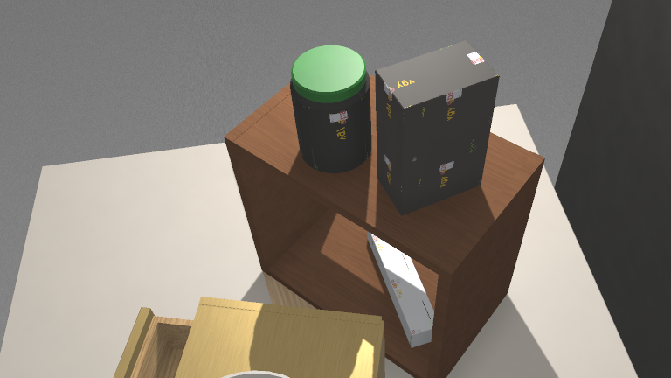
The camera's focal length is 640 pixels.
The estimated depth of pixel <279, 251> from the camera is 102.7cm.
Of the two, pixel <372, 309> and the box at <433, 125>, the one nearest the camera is the box at <433, 125>.
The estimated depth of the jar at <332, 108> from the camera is 67.0cm.
